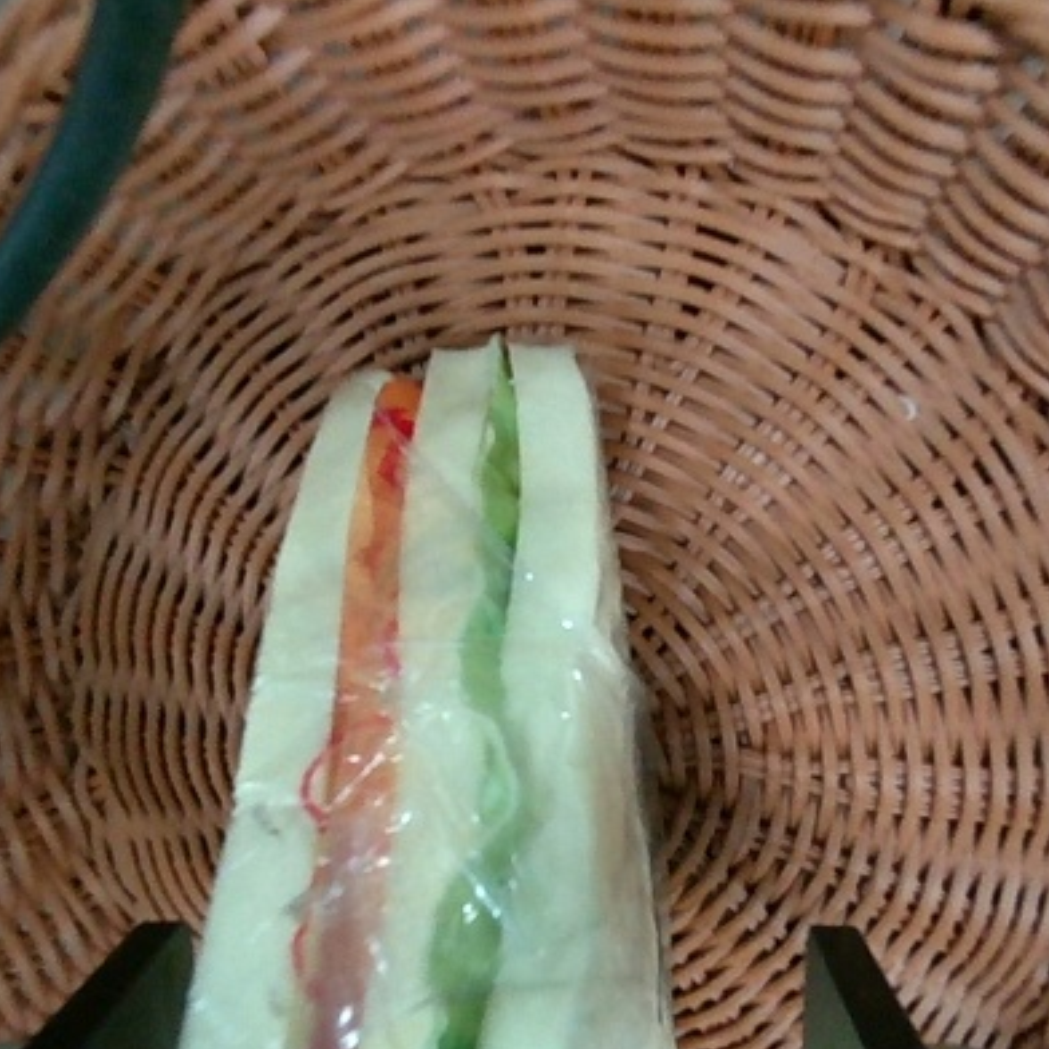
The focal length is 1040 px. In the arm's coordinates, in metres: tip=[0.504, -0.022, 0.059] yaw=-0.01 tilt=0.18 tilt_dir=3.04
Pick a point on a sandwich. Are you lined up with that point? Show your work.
Sandwich: pixel (434, 836)
Spot straight below the gripper: (508, 940)
Gap right in the image ≈ 0.001 m
Gap up in the image ≈ 0.029 m
Image right, in the arm's axes = (cos(yaw), sin(yaw)) = (cos(-0.01), sin(-0.01)) = (1.000, -0.010)
Image up, in the arm's axes = (-sin(yaw), cos(yaw)) = (0.010, 1.000)
Move = gap right × image right + gap up × image up = 0.001 × (1.000, -0.010) + 0.029 × (0.010, 1.000) = (0.001, 0.029) m
New position = tip + move = (0.504, -0.022) + (0.001, 0.029) = (0.505, 0.007) m
Distance to move = √(0.001² + 0.029²) = 0.029 m
Lined up (within 0.02 m)? 0.029 ≥ 0.02, so no
